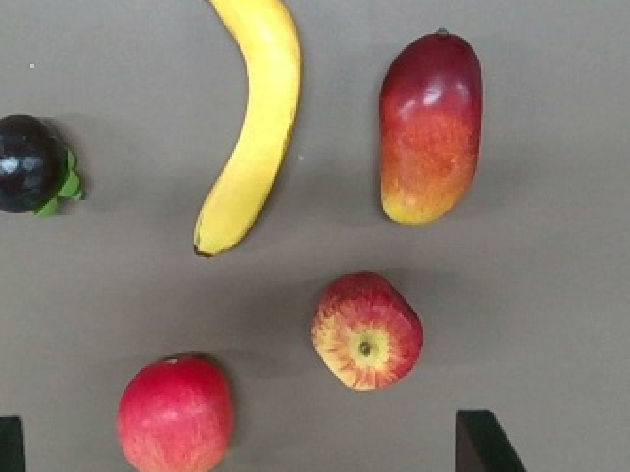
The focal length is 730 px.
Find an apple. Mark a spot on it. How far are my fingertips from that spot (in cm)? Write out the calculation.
Where the fingertips would meet: pixel (244, 430), depth ≈ 16.4 cm
Apple: pixel (366, 333), depth ≈ 45.1 cm
Forward = object depth − fingertip depth = 45.1 − 16.4 = 28.7 cm
Right of the fingertips ≈ 5.7 cm
Down from the fingertips ≈ 4.8 cm
Distance = √(forward² + right² + down²) = √(28.7² + 5.7² + 4.8²) = 29.7 cm
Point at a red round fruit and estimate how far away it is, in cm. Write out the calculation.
Pixel: (178, 408)
Edges: (117, 420), (232, 420)
Apparent size = 232 − 117 = 115 px
Actual size ≈ 7.5 cm
Depth = focal length × actual size ÷ apparent size = 730 × 7.5 ÷ 115 = 47.6 cm
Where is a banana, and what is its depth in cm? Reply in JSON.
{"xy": [253, 14], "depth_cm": 44.9}
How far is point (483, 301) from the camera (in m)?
0.507
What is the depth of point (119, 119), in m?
0.494
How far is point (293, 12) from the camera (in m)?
0.478
